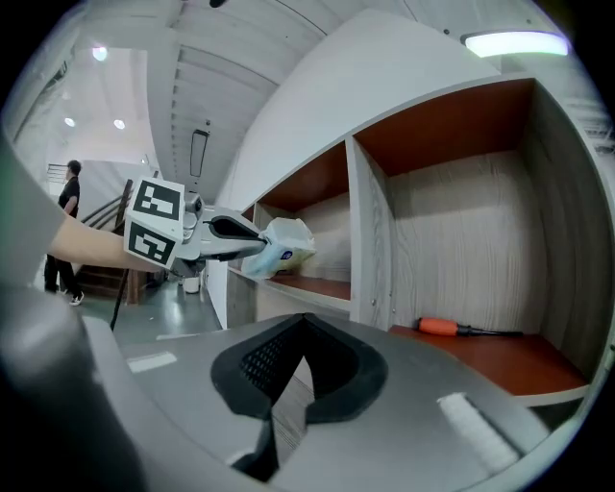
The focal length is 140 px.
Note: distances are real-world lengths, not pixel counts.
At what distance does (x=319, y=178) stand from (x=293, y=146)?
0.414 meters

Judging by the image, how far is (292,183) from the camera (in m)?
0.293

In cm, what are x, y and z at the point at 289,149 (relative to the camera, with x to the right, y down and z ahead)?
(-7.6, -41.9, 57.7)

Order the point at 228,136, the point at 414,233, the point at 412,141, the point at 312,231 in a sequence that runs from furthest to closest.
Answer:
the point at 228,136
the point at 312,231
the point at 414,233
the point at 412,141

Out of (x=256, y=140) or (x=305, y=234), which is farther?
(x=256, y=140)

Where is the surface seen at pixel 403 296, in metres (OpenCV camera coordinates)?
(0.157, 0.086, 0.203)

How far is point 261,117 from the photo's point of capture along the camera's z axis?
115.7 centimetres

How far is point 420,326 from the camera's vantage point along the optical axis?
0.539 feet

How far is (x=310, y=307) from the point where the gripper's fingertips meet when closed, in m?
0.291

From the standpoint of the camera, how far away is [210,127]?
1.493 metres

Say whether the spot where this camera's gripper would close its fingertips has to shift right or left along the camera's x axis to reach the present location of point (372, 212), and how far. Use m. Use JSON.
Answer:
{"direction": "right", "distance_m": 0.087}

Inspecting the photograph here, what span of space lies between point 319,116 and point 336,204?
0.396 metres

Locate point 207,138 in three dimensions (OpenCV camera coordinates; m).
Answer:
(-1.239, -1.305, 1.357)

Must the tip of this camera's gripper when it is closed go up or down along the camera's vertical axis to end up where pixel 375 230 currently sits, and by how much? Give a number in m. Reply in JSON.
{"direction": "up", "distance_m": 0.070}

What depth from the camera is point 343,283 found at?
0.870ft

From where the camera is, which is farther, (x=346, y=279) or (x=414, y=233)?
(x=346, y=279)

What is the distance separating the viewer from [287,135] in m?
0.619

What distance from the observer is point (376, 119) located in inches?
5.29

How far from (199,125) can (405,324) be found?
273.2 cm

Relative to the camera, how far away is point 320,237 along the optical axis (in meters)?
0.372

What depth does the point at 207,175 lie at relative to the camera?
8.548 feet

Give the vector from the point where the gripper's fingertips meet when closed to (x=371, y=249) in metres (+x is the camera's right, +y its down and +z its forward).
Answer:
(0.080, -0.047, 0.049)

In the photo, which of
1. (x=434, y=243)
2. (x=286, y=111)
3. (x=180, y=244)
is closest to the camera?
(x=180, y=244)

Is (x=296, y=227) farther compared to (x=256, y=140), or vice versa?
(x=256, y=140)

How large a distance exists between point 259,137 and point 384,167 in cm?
121.6

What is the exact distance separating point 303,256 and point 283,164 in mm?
523

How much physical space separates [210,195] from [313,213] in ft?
14.204
